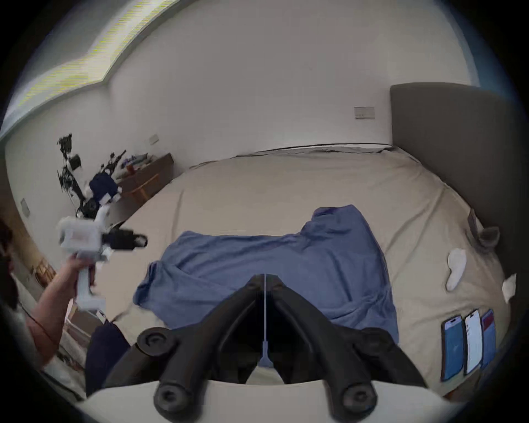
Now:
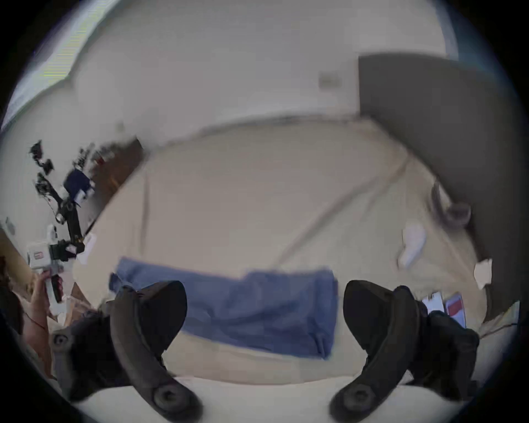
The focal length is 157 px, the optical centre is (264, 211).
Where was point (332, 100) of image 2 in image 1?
[366, 131]
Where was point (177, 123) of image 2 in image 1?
[213, 144]
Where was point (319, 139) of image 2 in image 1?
[360, 169]
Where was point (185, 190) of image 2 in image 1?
[225, 211]
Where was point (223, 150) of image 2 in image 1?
[262, 175]
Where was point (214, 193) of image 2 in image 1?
[261, 217]
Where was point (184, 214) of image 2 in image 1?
[227, 236]
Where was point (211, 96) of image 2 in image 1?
[250, 121]
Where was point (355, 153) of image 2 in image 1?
[396, 184]
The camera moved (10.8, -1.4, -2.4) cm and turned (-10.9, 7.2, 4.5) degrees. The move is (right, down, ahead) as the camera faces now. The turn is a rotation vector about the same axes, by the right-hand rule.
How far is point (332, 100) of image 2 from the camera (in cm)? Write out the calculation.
Same point in image 1: (366, 131)
Lens distortion: too large to triangulate
Depth by eye ~ 96.9 cm
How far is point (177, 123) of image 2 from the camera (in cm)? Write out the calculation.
Same point in image 1: (213, 144)
Lens distortion: too large to triangulate
Depth by eye ~ 120.1 cm
